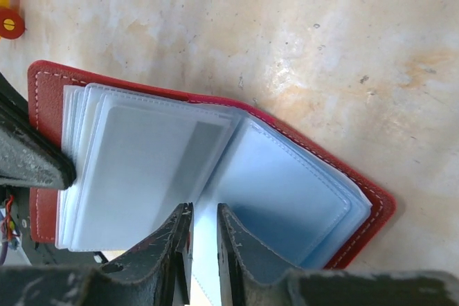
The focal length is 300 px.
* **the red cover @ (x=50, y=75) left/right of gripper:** Left
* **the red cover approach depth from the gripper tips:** 1.5 cm
